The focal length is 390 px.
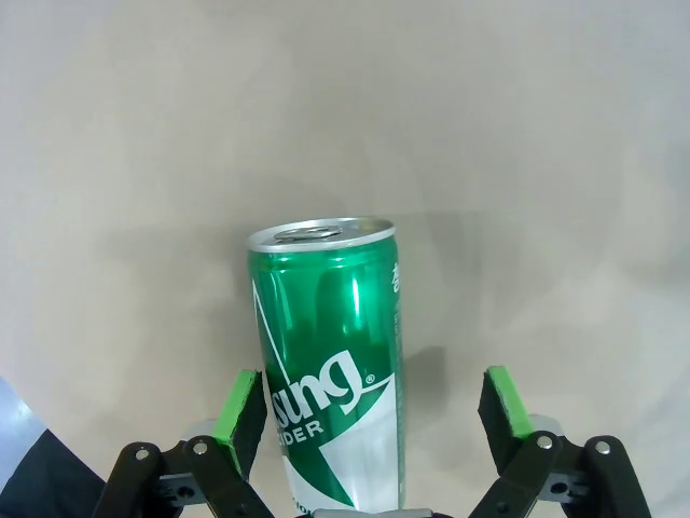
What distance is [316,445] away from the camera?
0.419ft

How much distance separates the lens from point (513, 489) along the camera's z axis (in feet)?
0.238

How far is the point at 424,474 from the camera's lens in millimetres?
187

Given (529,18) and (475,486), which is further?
(475,486)

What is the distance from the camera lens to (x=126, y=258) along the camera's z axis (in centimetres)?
16.5

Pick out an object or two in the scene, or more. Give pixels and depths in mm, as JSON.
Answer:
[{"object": "green can", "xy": [329, 357], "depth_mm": 117}]

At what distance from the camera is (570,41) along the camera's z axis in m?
0.130

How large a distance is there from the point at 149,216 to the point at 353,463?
13.3 cm

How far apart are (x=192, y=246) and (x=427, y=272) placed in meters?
0.101

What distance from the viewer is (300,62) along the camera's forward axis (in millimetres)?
141

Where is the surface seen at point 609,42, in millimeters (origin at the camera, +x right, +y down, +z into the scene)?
(122, -102, 128)

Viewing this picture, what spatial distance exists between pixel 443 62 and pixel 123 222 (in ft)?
0.512

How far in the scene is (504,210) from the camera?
15.1 cm

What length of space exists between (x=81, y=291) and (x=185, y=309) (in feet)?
0.210

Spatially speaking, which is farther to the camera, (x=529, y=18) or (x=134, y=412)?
(x=134, y=412)

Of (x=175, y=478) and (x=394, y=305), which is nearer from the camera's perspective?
(x=175, y=478)

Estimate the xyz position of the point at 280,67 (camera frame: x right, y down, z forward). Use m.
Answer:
(-0.025, -0.079, 0.141)

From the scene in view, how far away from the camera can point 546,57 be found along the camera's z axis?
0.134m
